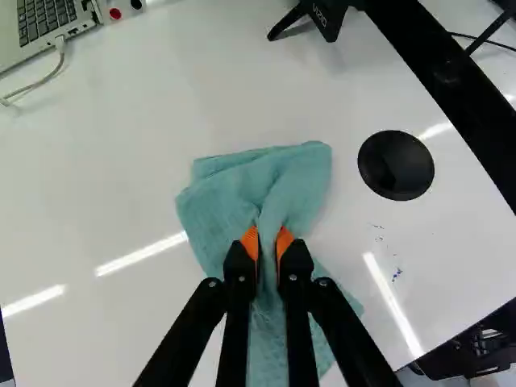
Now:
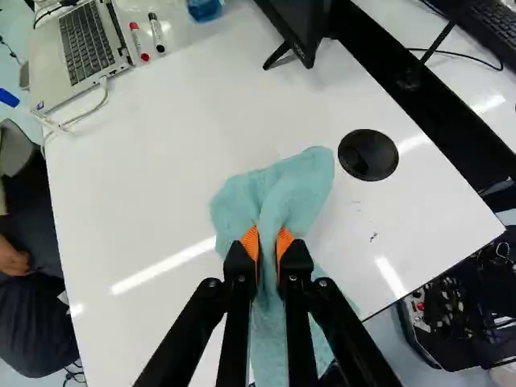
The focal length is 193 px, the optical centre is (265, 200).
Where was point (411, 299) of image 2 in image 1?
hidden
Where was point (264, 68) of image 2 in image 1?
[269, 38]
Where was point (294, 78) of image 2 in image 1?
[306, 55]
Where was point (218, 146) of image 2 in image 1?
[202, 138]
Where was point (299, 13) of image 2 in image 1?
out of view
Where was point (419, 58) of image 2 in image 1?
[464, 47]
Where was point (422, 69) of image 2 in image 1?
[466, 61]
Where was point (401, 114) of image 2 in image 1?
[440, 116]
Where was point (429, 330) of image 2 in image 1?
hidden
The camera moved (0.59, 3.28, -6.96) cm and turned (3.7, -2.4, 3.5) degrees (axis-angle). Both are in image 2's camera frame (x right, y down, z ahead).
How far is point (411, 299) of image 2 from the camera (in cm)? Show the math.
Match in image 1: hidden, so can't triangulate
Depth by eye ≈ 78.4 cm
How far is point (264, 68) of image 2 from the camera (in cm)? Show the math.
Match in image 1: (269, 38)
Lens distortion: small
With the camera's turn undone = (269, 38) rotated by (-3.7, 2.4, -3.5) degrees = (268, 58)
Shift in y = 58 - 68 = -10 px
Pixels from centre = 58 - 200 = -142 px
Depth = (focal length * move down - pixels from centre * move ahead) / shift = (193 * 3.28 - (-142) * (-6.96)) / (-10) = (633.04 - 988.32) / (-10) = -355.28 / (-10) = 35.5 cm
